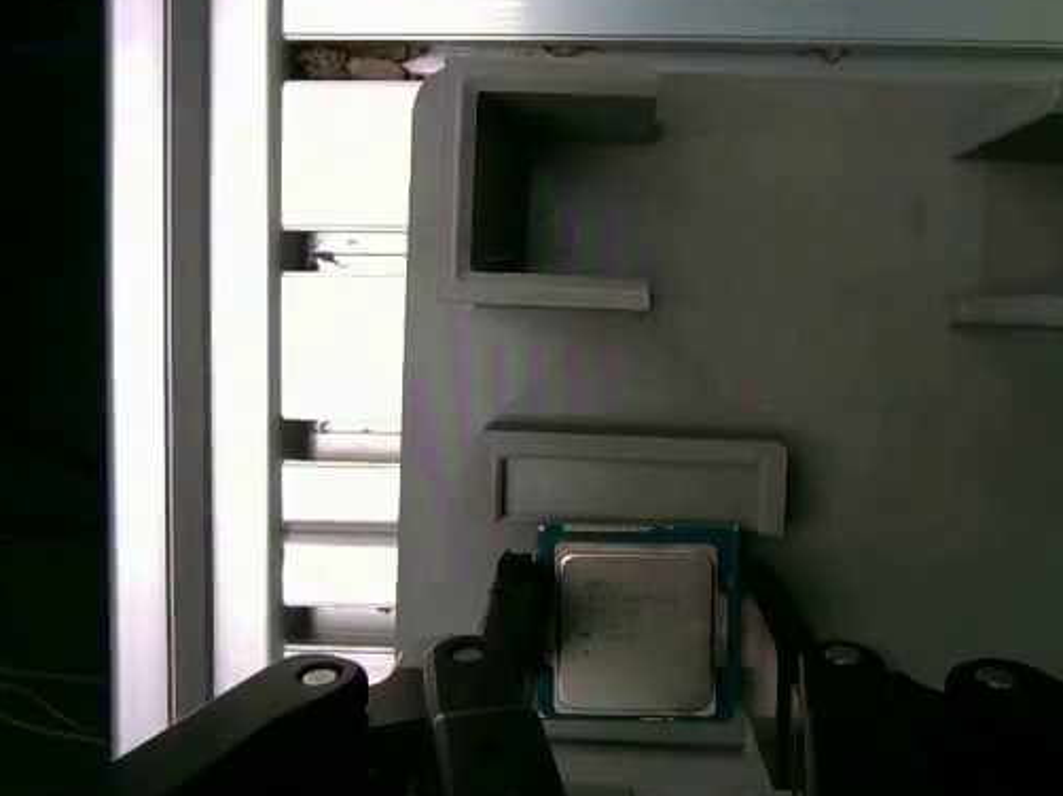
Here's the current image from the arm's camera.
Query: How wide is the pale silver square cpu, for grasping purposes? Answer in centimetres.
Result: 2.9 cm.
